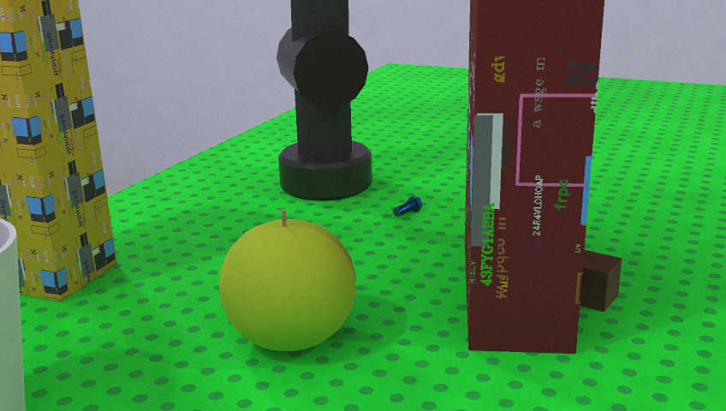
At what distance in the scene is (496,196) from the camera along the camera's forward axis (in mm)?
449

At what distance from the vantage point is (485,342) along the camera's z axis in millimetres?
483

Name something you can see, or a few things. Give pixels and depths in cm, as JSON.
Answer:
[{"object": "bolt", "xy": [408, 206], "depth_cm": 68.9}]

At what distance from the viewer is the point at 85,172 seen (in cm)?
56.7

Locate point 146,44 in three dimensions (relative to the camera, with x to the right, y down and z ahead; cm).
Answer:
(-81.3, -60.3, 304.1)

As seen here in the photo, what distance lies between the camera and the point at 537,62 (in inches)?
16.54

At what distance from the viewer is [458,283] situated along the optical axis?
570mm

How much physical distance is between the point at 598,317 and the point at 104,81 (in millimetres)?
2895

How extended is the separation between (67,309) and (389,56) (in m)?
2.47

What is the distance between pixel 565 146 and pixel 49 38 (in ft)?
1.09

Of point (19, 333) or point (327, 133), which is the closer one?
point (19, 333)

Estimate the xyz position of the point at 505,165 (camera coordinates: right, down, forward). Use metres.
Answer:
(0.078, -0.022, 0.442)

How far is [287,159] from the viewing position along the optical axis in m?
0.73

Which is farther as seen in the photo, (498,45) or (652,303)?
(652,303)

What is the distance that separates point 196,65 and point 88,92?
2557 millimetres

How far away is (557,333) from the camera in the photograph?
1.561 ft

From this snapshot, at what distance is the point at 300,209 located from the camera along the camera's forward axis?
0.71 metres
